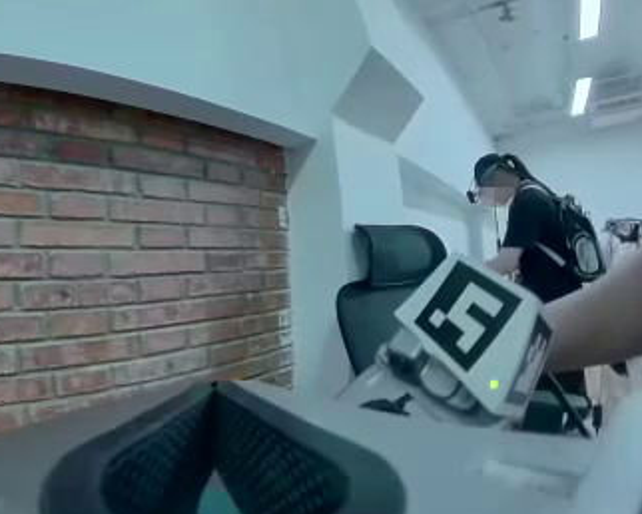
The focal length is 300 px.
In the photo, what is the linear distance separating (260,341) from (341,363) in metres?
0.225

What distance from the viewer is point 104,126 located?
0.467 metres

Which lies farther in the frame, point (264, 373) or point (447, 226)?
point (447, 226)

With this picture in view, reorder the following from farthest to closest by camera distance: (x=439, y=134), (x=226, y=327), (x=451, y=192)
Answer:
(x=451, y=192) > (x=439, y=134) > (x=226, y=327)

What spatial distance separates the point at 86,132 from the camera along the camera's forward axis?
0.436 m

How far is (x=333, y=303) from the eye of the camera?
0.838 meters

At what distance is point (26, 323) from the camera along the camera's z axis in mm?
354

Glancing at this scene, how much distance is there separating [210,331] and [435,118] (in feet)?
5.853

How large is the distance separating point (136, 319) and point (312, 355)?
513 mm

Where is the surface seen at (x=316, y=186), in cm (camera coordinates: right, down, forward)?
(-0.9, -19.8, 85.9)

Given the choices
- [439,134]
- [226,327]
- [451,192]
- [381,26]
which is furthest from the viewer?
[451,192]

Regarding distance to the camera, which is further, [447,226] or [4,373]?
[447,226]

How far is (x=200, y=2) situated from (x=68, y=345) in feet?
2.672

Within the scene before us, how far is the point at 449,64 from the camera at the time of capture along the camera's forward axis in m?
2.663

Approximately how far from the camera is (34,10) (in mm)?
240

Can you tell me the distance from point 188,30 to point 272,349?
0.842m

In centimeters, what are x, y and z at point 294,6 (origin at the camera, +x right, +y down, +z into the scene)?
(-2.3, -82.3, 83.3)

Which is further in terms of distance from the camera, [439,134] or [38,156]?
[439,134]

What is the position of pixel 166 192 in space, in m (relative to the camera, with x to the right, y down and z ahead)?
(-0.332, -0.143, 0.591)

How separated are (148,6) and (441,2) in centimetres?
266.0

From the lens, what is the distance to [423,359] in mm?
210

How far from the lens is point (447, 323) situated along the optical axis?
0.207 meters

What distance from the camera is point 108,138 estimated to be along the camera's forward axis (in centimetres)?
47.6
